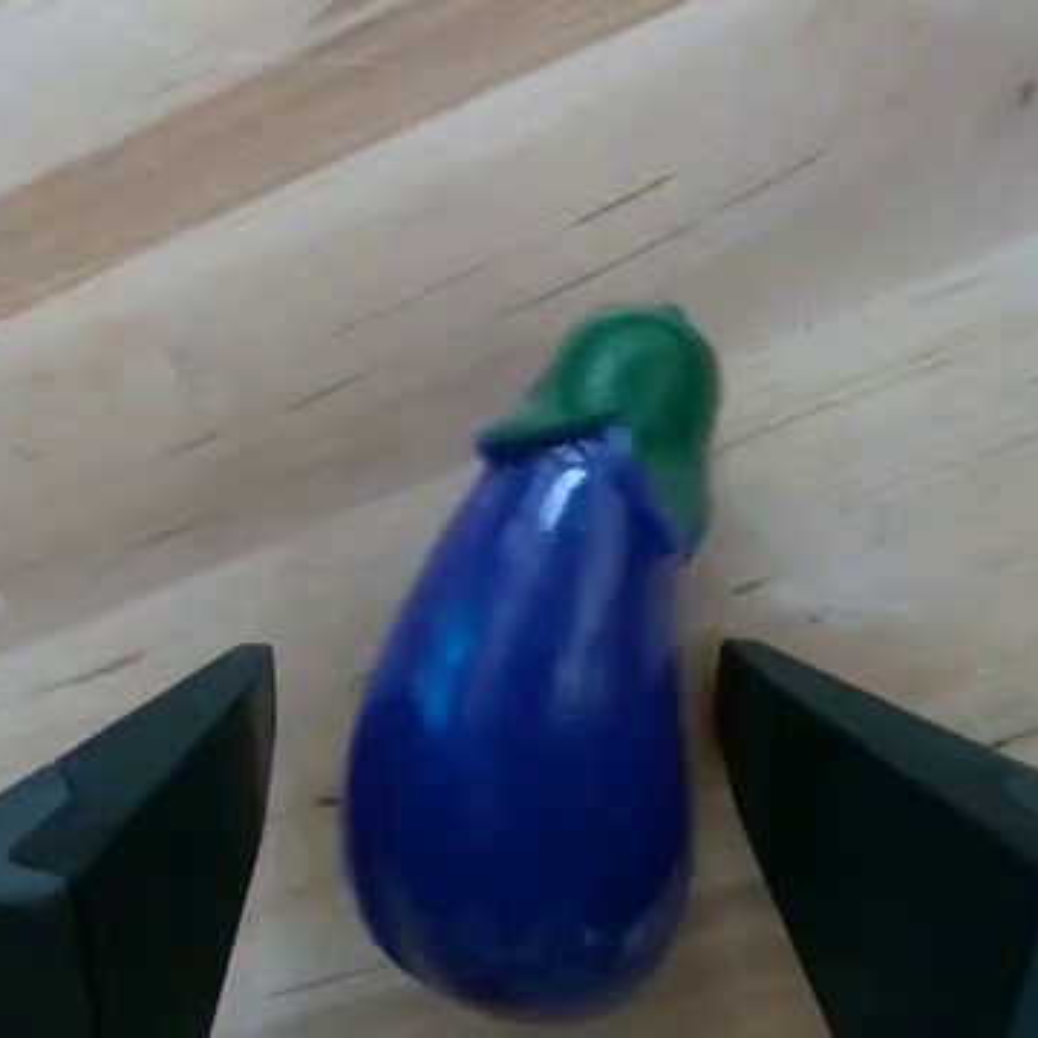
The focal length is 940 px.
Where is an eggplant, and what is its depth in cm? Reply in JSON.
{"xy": [531, 733], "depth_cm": 8.6}
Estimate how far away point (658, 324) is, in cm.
9.8
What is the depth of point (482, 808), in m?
0.086
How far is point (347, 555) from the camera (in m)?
0.121
